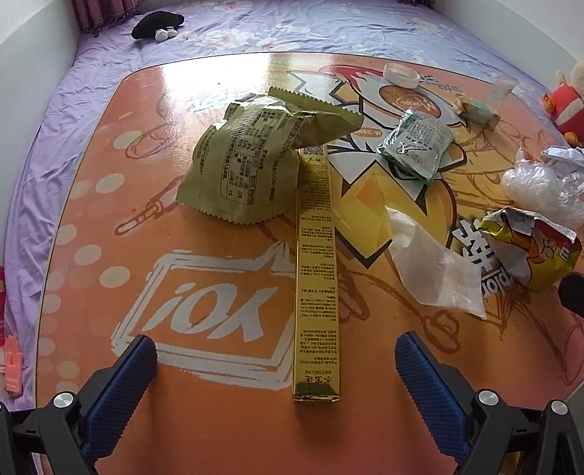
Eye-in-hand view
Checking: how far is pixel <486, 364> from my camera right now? 11.4 cm
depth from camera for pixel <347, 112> 13.5 cm
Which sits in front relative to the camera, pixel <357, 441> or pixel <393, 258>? Pixel <357, 441>
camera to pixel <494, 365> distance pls 11.4 cm
